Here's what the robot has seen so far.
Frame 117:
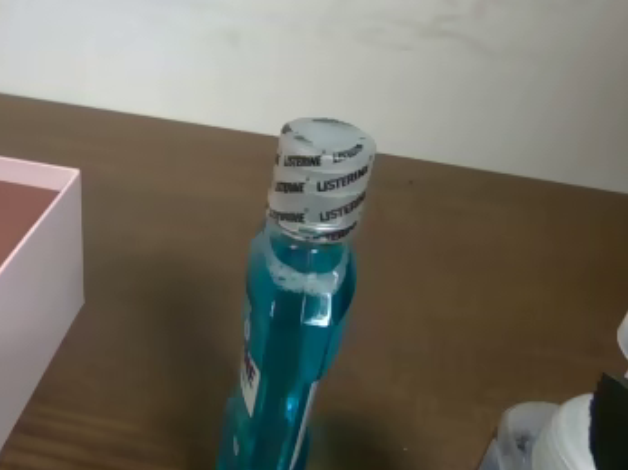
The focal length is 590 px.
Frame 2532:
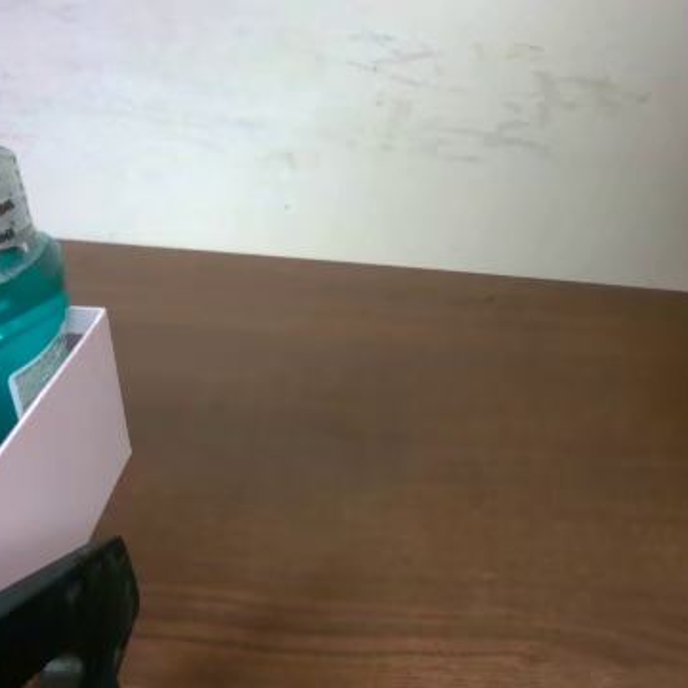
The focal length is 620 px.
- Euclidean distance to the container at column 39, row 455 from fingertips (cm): 21.3
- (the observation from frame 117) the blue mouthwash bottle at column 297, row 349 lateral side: right
